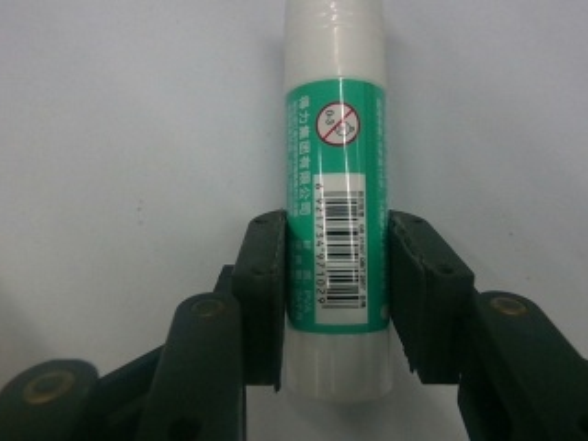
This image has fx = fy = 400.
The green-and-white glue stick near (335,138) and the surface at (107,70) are 3 inches apart.
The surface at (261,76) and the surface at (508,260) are 3 inches apart.
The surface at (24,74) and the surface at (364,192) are 4 inches apart.
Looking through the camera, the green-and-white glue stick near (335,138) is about 3 inches away.
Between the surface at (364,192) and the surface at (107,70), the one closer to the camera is the surface at (364,192).
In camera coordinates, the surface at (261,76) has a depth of 4 inches.
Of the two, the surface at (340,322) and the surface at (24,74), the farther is the surface at (24,74).
